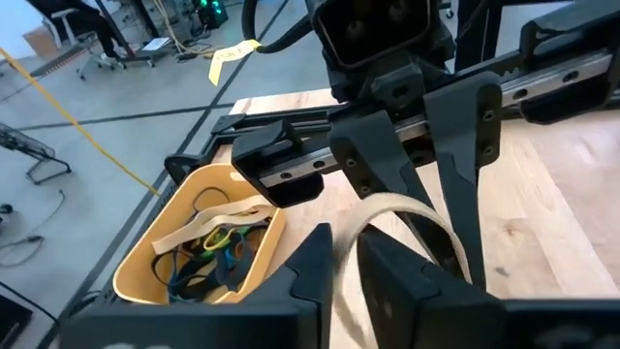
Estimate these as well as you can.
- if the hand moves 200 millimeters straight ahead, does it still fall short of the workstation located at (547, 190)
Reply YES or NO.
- YES
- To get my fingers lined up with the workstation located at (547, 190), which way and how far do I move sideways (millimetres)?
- 280 millimeters right
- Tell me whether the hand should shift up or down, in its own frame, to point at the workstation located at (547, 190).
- down
